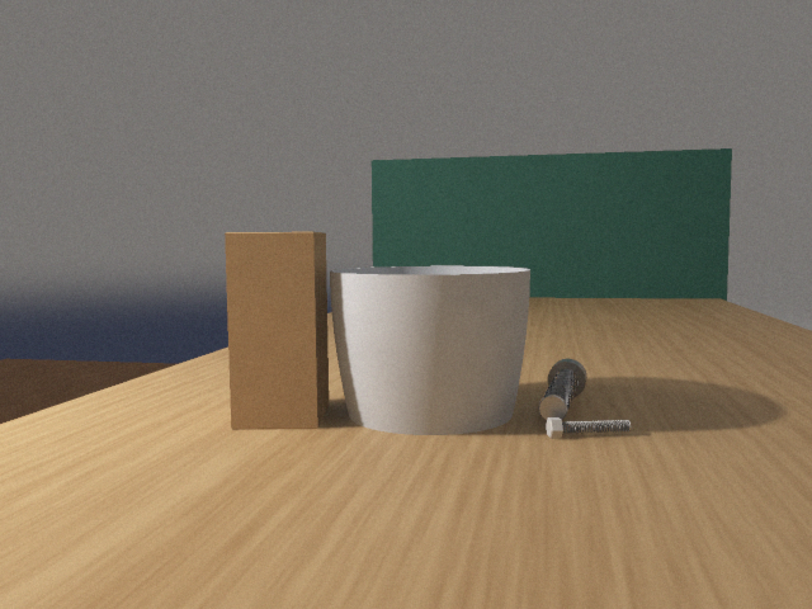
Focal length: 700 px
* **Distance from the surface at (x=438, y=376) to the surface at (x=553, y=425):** 83 mm
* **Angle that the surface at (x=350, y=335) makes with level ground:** 85°
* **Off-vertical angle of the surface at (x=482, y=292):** 1°
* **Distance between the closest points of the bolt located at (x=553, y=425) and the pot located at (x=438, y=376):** 34 mm
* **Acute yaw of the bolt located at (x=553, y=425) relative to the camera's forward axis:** 86°
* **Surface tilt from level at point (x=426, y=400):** 80°
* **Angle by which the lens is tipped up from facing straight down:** 85°
